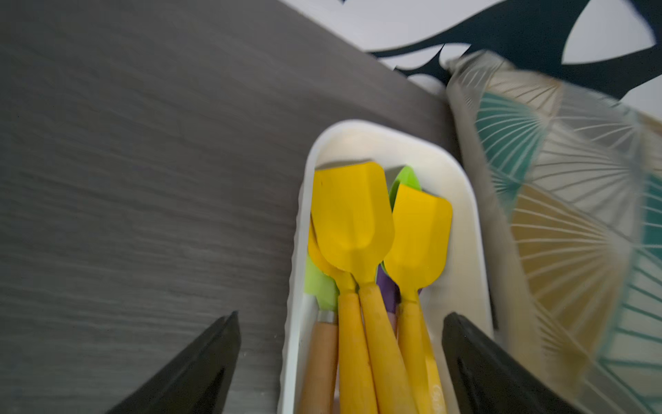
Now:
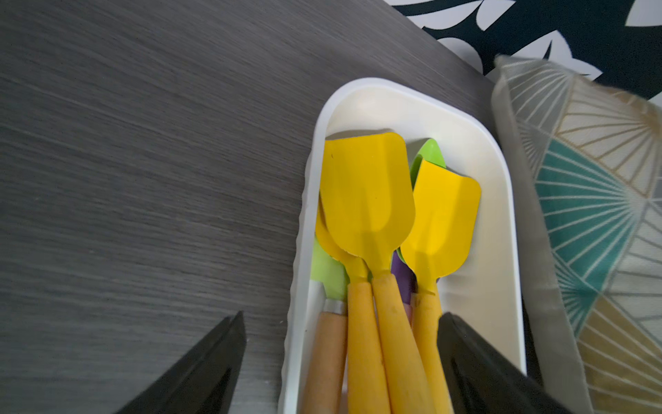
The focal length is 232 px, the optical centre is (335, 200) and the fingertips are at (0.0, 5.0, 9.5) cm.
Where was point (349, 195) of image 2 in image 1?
[337, 217]
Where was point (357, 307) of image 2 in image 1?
[346, 316]
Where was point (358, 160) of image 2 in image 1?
[344, 186]
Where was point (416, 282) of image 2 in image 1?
[400, 293]
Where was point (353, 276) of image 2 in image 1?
[343, 289]
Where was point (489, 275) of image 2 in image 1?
[462, 285]
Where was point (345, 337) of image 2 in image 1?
[336, 344]
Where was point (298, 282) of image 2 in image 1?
[294, 295]
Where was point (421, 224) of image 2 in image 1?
[402, 240]
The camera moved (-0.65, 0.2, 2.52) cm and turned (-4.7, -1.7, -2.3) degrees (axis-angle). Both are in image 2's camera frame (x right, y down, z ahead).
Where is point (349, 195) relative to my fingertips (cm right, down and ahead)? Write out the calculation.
In image 1: (337, 217)
Lens distortion: small
With the camera's turn undone = (337, 217) rotated by (4.7, 1.7, 2.3) degrees = (344, 198)
Parallax in x = 344 - 349 = -5 px, too small to triangulate
Estimated depth ≈ 15.9 cm
Right of the camera = (x - centre x) · depth / focal length = (349 - 335) · 15.9 / 232 = 1.0 cm
Down from the camera = (y - centre y) · depth / focal length = (195 - 200) · 15.9 / 232 = -0.3 cm
From the fingertips = (right, down, depth) - fingertips = (1.0, -0.3, 15.9) - (0.0, 5.0, 9.5) = (1.0, -5.3, 6.4) cm
Between the fingers? no
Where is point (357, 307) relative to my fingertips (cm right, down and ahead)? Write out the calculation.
In image 1: (346, 316)
Lens distortion: small, but non-square pixels can throw off triangulation
Estimated depth ≈ 13.6 cm
Right of the camera ≈ 1.3 cm
Down from the camera ≈ 5.9 cm
From the fingertips = (right, down, depth) - fingertips = (1.3, 5.9, 13.6) - (0.0, 5.0, 9.5) = (1.3, 0.9, 4.1) cm
Between the fingers? no
